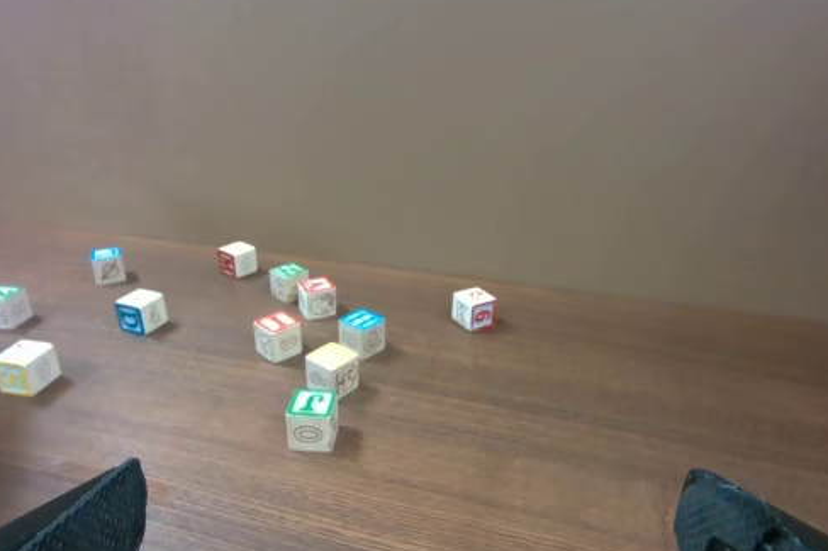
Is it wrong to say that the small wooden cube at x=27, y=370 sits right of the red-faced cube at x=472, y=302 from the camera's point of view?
yes
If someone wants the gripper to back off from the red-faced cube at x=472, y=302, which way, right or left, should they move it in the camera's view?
left
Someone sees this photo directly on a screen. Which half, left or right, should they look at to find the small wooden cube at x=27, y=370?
left
